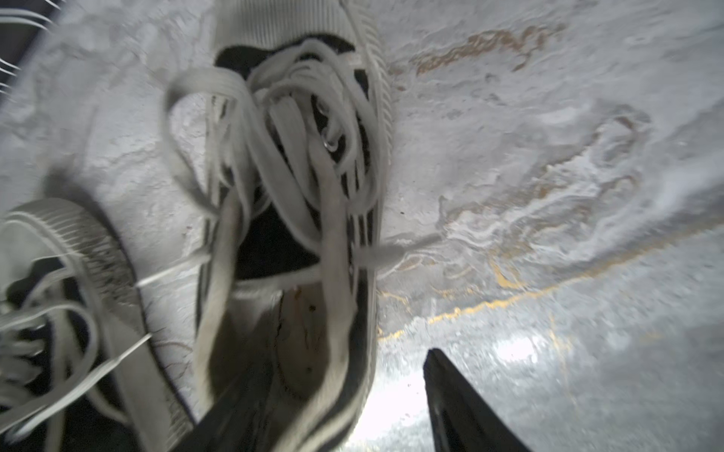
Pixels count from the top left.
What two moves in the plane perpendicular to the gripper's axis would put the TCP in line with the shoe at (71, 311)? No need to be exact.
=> It's 19 cm left and 4 cm down in the gripper's frame.
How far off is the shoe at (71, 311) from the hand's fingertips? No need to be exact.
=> It's 20 cm.
